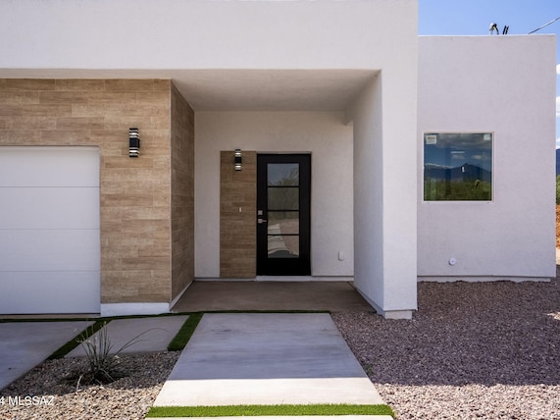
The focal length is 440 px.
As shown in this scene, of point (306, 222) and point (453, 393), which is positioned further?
point (306, 222)

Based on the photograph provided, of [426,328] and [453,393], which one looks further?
[426,328]

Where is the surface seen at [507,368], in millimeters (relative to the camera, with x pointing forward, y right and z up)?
(3996, 2053, -1428)

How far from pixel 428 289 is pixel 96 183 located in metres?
5.49

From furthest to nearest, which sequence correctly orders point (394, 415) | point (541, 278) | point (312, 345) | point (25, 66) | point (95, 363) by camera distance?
point (541, 278)
point (25, 66)
point (312, 345)
point (95, 363)
point (394, 415)

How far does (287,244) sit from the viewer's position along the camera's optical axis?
27.9ft

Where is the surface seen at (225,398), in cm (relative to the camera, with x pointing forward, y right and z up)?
(333, -41, -141)

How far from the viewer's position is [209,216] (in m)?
8.34

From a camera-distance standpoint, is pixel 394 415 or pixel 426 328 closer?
pixel 394 415

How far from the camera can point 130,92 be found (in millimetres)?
5960

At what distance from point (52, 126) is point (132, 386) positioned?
153 inches

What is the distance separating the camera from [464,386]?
11.8ft

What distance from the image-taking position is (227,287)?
25.2ft

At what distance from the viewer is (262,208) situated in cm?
849

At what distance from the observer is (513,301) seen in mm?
6730

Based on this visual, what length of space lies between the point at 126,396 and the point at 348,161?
19.8 feet

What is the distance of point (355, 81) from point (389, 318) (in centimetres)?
323

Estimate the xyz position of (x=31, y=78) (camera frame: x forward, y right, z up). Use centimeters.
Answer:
(587, -327, 174)

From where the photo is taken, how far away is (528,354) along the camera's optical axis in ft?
14.3

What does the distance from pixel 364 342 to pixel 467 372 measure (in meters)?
1.09

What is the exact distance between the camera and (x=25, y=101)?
5.88 metres

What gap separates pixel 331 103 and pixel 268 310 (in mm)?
3682

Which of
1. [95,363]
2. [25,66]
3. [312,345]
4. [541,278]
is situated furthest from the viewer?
[541,278]
